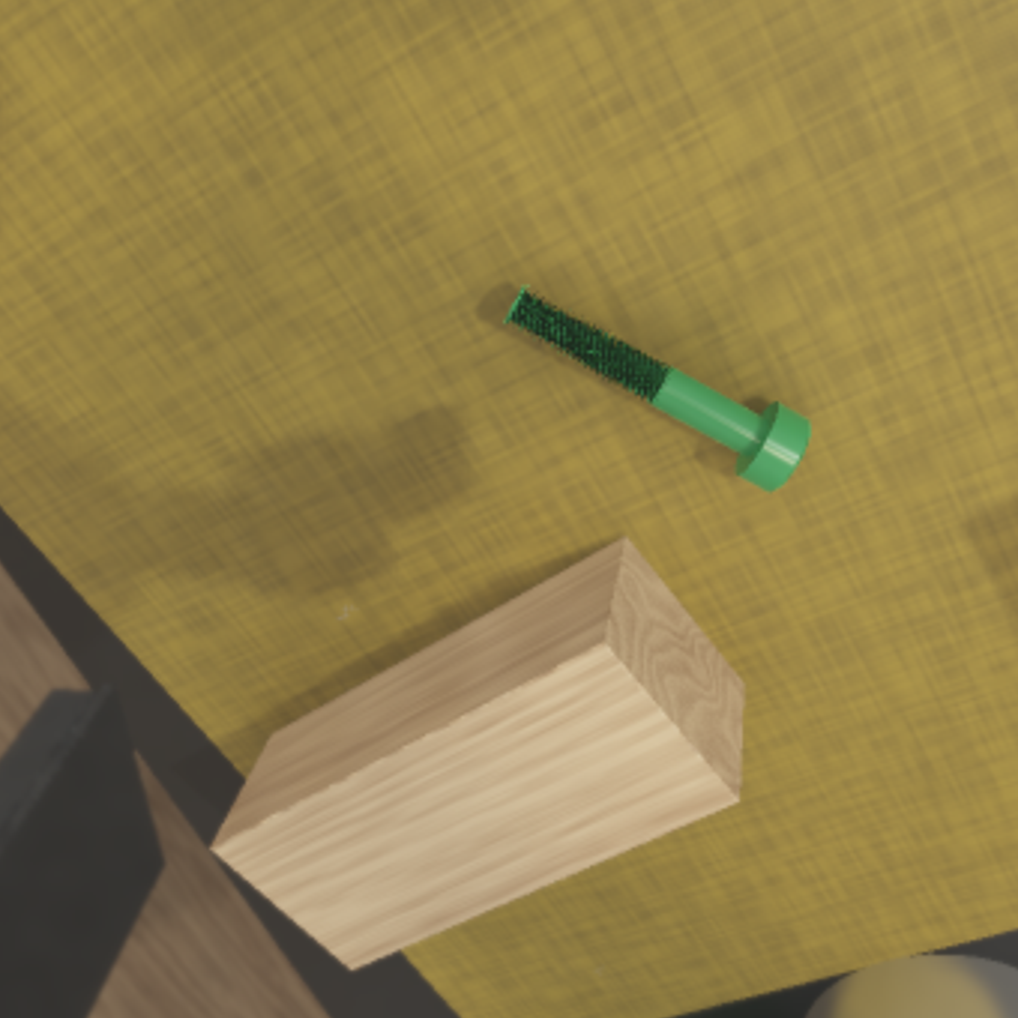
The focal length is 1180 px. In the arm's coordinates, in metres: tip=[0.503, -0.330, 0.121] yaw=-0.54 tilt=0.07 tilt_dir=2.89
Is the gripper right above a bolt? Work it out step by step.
Bolt: pixel (678, 393)
Where the gripper would land: (723, 255)
Error right in the image ≈ -0.007 m
Error up in the image ≈ -0.022 m
Image right, in the arm's axes = (cos(yaw), sin(yaw)) = (cos(-0.54), sin(-0.54)) = (0.858, -0.514)
Image up, in the arm's axes = (-sin(yaw), cos(yaw)) = (0.514, 0.858)
Move = error right * image right + error up * image up = -0.007 * (0.858, -0.514) + (-0.022) * (0.514, 0.858) = (-0.017, -0.015) m
New position = tip + move = (0.503, -0.330) + (-0.017, -0.015) = (0.486, -0.345) m
Length of the move = sqrt((-0.017)^2 + (-0.015)^2) = 0.023 m
Lined up (within 0.02 m)? 0.023 >= 0.02, so no
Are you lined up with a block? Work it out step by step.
Block: pixel (492, 762)
Where the gripper would land: (723, 255)
Error right in the image ≈ -0.039 m
Error up in the image ≈ -0.087 m
Image right, in the arm's axes = (cos(yaw), sin(yaw)) = (cos(-0.54), sin(-0.54)) = (0.858, -0.514)
Image up, in the arm's axes = (-sin(yaw), cos(yaw)) = (0.514, 0.858)
Move = error right * image right + error up * image up = -0.039 * (0.858, -0.514) + (-0.087) * (0.514, 0.858) = (-0.078, -0.055) m
New position = tip + move = (0.503, -0.330) + (-0.078, -0.055) = (0.425, -0.385) m
Length of the move = sqrt((-0.078)^2 + (-0.055)^2) = 0.095 m
Lined up (within 0.02 m)? 0.095 >= 0.02, so no
